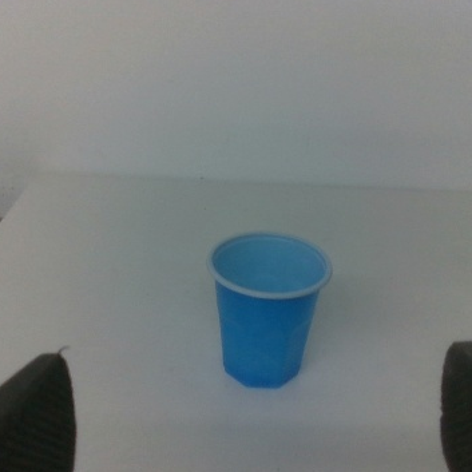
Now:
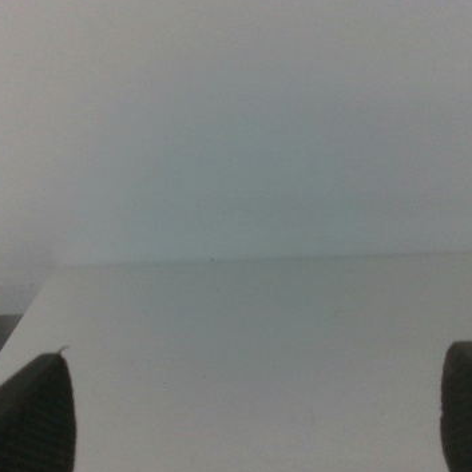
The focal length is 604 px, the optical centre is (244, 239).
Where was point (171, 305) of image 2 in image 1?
[157, 219]
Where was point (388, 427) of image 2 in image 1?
[368, 352]
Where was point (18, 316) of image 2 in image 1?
out of view
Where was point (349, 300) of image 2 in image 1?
[338, 228]
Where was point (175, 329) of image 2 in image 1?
[160, 243]
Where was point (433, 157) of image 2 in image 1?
[439, 89]
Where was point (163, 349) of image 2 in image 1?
[147, 261]
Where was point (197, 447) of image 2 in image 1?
[176, 357]
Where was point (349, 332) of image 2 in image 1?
[336, 259]
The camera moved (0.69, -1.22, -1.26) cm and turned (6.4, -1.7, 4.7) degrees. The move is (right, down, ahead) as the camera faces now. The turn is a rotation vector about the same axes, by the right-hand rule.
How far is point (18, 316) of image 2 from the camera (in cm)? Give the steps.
In image 1: out of view, so can't triangulate
Estimated depth ≈ 67.4 cm
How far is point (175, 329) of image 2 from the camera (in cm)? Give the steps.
In image 1: (160, 243)
Lens distortion: small
With the camera's turn undone = (160, 243) rotated by (-6.4, 1.7, -4.7) degrees = (181, 317)
Parallax in y = 317 - 329 = -12 px
Pixels from centre = 317 - 239 = 78 px
Depth = (focal length * move down - pixels from centre * move ahead) / parallax = (604 * (-1.22) - 78 * (-1.26)) / (-12) = (-736.88 - (-98.28)) / (-12) = -638.6 / (-12) = 53.2 cm
